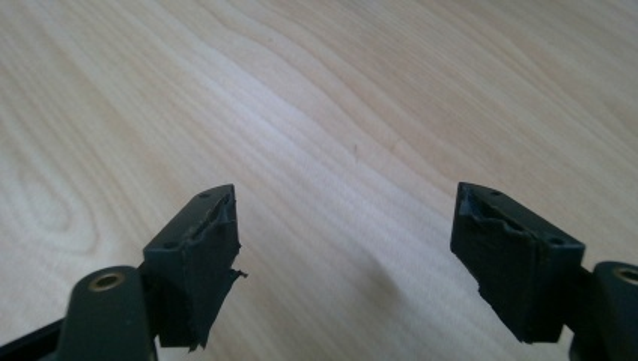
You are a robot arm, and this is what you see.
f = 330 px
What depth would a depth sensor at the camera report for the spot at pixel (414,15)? It's about 0.197 m away.
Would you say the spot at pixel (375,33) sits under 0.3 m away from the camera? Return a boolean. True
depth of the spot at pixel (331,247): Looks like 0.129 m.
